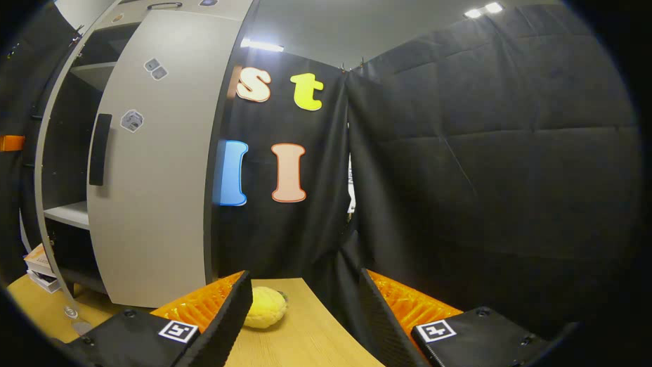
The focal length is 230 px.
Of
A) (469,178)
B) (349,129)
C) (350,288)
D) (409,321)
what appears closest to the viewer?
(409,321)

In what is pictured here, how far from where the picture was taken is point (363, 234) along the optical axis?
0.965 metres

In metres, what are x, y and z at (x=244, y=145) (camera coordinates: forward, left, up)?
(0.836, 0.324, 0.170)

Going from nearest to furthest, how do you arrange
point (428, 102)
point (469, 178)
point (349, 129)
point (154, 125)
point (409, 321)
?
point (409, 321)
point (154, 125)
point (469, 178)
point (428, 102)
point (349, 129)

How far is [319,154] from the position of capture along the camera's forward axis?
3.560 feet

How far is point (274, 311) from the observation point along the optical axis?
0.530 metres

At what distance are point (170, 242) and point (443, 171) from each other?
791 mm

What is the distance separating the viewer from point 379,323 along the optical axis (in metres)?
0.096

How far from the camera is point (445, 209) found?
0.651 m

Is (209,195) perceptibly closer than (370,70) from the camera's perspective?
Yes

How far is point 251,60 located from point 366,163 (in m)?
0.827

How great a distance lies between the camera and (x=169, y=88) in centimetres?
32.6

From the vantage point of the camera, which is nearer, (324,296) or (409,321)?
(409,321)

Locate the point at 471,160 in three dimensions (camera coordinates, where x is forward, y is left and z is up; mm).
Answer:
(582, -454, 75)

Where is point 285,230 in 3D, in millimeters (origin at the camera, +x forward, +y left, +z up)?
(988, 181, -247)

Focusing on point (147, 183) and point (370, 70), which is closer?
point (147, 183)

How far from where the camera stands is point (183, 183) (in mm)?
364

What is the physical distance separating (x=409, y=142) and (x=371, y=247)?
1.660 feet

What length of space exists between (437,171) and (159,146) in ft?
2.554

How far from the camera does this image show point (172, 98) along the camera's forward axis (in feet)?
1.090

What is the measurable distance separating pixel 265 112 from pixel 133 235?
0.821 meters

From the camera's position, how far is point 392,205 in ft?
2.822

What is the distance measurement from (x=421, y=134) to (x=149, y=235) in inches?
34.83
